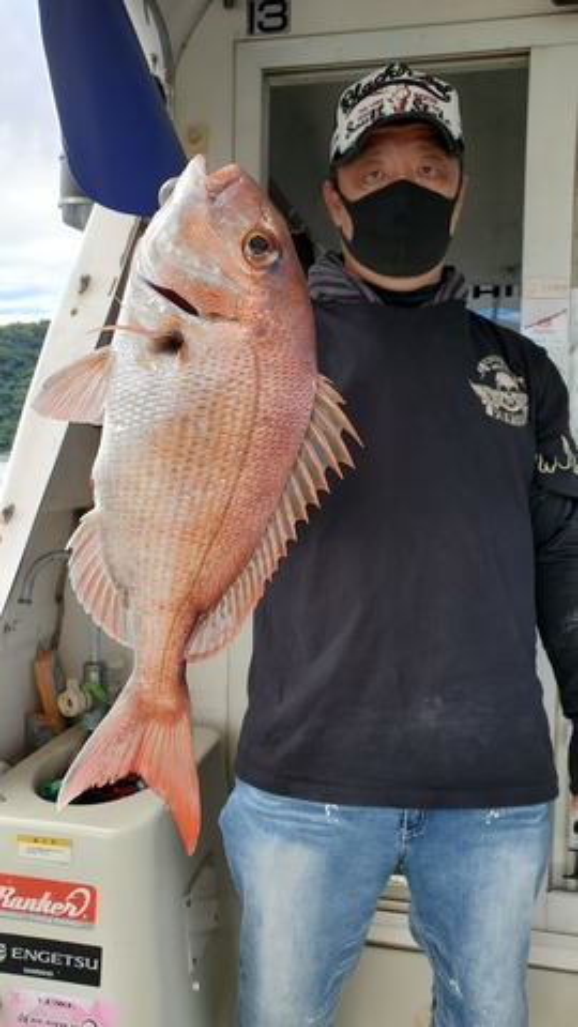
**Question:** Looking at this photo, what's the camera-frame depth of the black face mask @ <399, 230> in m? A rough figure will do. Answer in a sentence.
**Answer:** Along the camera's viewing axis, the black face mask @ <399, 230> is 1.8 meters out.

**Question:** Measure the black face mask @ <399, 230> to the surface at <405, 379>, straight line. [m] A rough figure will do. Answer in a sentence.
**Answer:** Measured point to point, the black face mask @ <399, 230> and the surface at <405, 379> are 0.2 meters apart.

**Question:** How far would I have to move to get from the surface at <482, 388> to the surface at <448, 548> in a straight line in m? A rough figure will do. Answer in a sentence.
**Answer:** The 3D distance between the surface at <482, 388> and the surface at <448, 548> comes to 0.2 meters.

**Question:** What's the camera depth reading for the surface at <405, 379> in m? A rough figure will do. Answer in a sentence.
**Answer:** In camera coordinates, the surface at <405, 379> has a depth of 1.8 meters.

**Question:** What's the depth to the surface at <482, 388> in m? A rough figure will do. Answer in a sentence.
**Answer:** The z-distance from the camera to the surface at <482, 388> is 1.8 meters.

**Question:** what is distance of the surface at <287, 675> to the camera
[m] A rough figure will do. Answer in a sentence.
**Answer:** Relative to the camera, the surface at <287, 675> sits at a depth of 1.7 meters.

